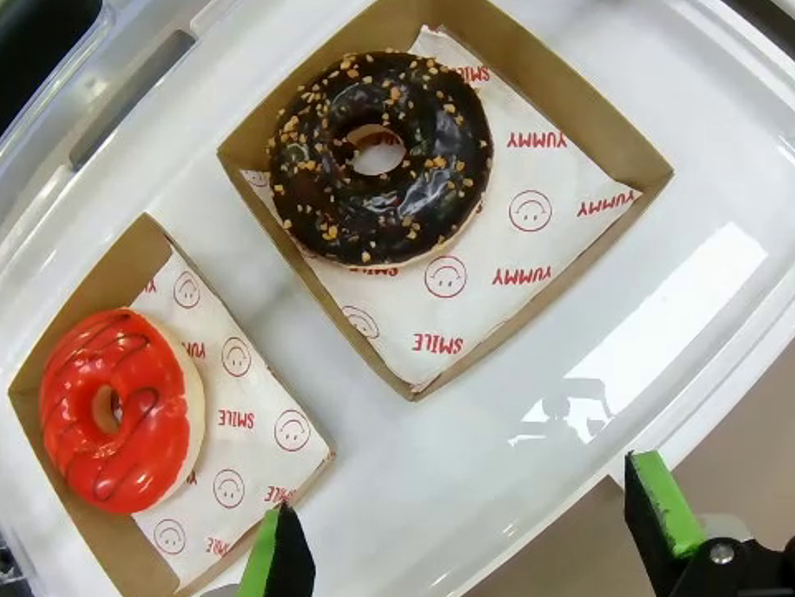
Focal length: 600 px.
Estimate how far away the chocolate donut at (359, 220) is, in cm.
23.9
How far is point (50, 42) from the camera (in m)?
0.07
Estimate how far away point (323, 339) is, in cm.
25.3
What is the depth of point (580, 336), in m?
0.23
